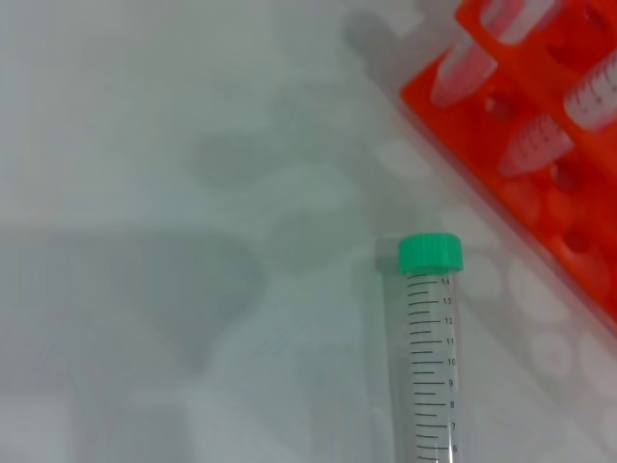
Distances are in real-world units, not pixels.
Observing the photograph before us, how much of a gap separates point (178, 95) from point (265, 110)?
0.099 feet

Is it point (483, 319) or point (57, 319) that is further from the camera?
point (483, 319)

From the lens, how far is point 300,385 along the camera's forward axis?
18.5 cm

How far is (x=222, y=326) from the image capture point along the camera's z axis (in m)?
0.184

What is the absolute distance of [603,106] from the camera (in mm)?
164

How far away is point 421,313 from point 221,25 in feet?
0.406

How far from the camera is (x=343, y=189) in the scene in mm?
207

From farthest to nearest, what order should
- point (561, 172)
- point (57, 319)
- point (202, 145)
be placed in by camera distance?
point (561, 172) → point (202, 145) → point (57, 319)

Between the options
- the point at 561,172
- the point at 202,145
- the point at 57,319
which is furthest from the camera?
the point at 561,172

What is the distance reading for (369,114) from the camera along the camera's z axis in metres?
0.218

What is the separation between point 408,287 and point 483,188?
52 millimetres

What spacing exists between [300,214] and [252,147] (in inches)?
1.14

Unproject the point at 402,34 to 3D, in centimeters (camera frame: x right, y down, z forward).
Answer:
(3.9, -7.8, 23.1)

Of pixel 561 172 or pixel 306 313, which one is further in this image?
pixel 561 172

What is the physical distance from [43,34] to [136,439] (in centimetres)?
13.3

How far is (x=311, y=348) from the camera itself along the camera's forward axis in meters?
0.189

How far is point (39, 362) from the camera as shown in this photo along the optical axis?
0.169 meters

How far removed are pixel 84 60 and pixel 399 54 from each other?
11.5 cm

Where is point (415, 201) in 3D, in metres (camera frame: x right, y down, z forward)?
(0.041, -0.012, 0.213)

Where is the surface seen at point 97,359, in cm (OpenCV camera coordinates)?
(-6.0, 3.7, 17.3)

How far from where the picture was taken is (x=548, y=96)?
174 mm

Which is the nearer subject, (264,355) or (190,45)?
(264,355)

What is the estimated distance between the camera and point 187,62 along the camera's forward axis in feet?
0.675
